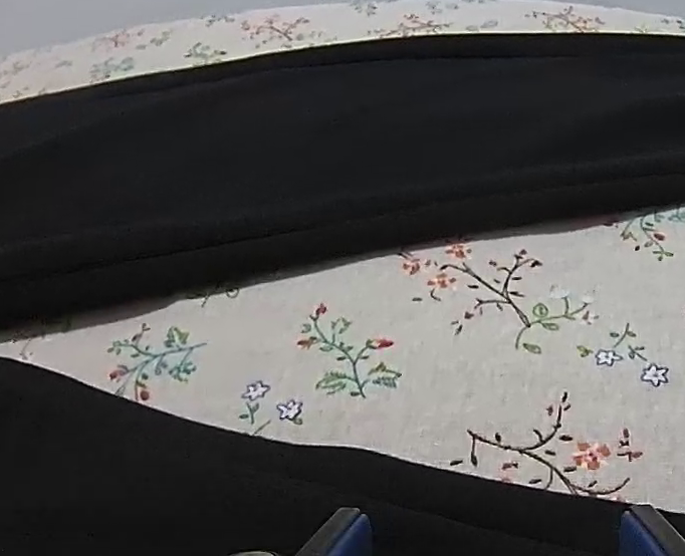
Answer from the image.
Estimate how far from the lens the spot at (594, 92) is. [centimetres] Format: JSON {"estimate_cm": 36.5}
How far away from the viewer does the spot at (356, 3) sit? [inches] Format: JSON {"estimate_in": 22.6}
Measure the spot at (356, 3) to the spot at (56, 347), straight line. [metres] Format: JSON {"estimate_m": 0.391}
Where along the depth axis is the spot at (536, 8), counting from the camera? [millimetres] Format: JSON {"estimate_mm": 515}
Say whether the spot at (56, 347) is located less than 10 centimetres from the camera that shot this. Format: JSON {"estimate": false}
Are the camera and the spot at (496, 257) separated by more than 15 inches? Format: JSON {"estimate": false}
